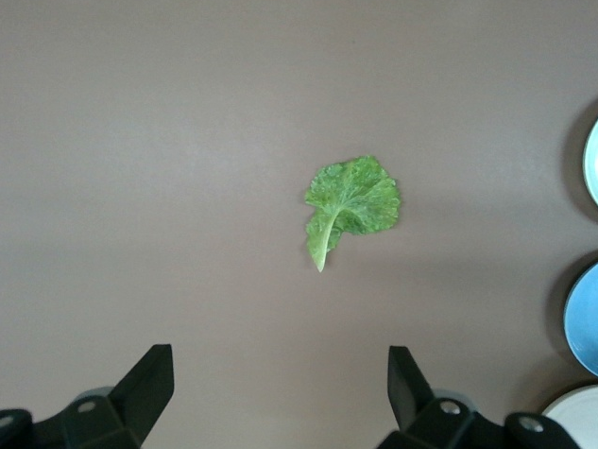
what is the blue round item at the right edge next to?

It's next to a white round item just below it, at the bottom right.

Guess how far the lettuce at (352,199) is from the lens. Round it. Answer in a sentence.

That's 51cm.

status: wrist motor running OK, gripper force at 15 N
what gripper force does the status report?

15 N

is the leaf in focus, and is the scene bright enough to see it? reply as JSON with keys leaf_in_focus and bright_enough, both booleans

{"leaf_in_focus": true, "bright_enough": true}

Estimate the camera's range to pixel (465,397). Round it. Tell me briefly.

About 55cm.

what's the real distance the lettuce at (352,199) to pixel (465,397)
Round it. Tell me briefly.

Around 35cm.

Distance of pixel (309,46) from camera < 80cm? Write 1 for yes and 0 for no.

1

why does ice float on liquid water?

Ice is less dense than liquid water because water expands as it freezes.

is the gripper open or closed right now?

open, fingers apart

